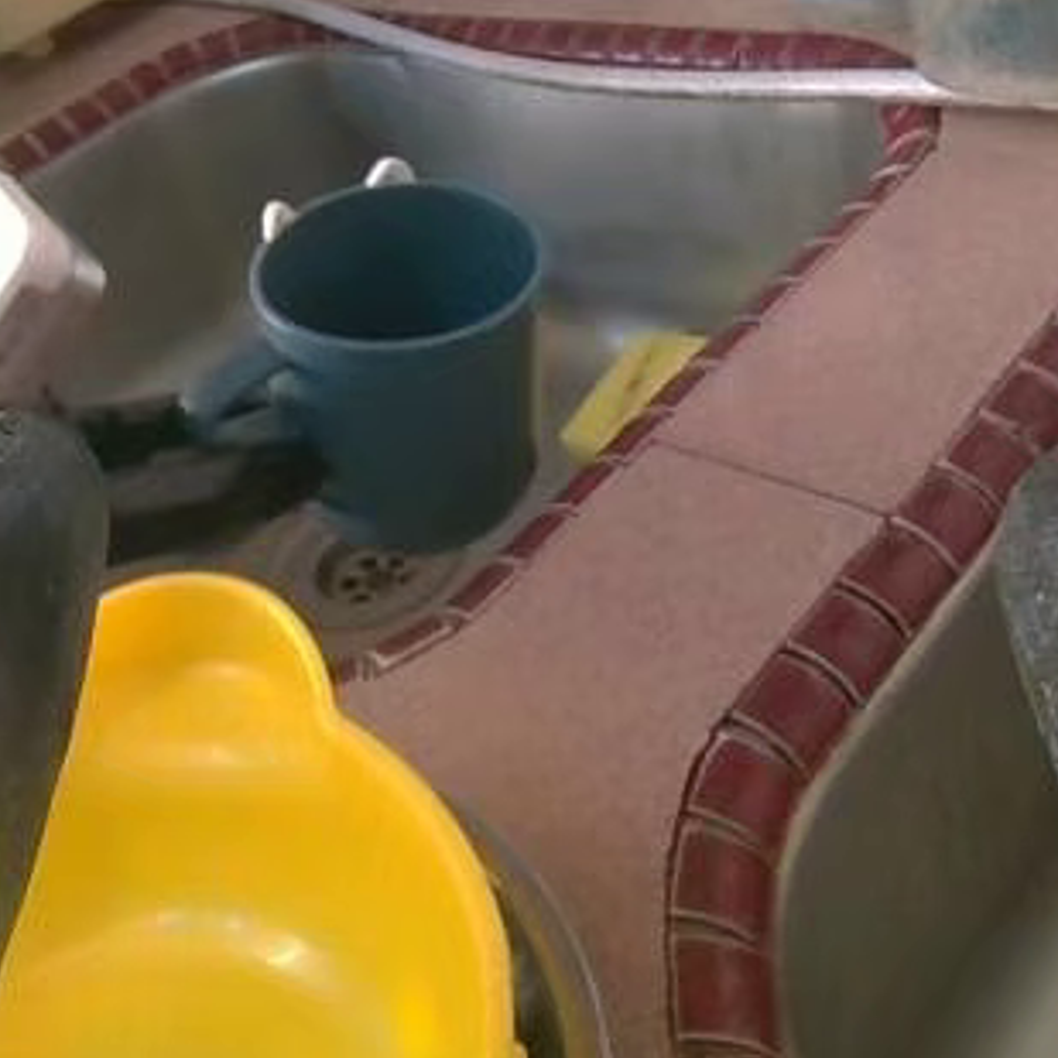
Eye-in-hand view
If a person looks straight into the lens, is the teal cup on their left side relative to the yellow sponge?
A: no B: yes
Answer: A
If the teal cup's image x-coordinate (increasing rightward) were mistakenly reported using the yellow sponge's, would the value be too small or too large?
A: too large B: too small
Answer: A
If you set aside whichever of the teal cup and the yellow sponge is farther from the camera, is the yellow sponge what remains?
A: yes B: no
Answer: B
